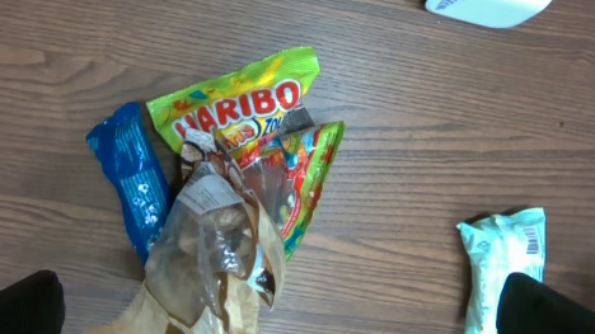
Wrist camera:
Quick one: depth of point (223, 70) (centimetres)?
35.2 cm
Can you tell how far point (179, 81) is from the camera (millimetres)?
347 mm
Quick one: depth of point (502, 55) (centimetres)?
39.3 cm
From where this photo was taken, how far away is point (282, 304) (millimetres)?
380 mm
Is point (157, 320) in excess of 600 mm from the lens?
no
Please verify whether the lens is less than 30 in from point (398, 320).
yes
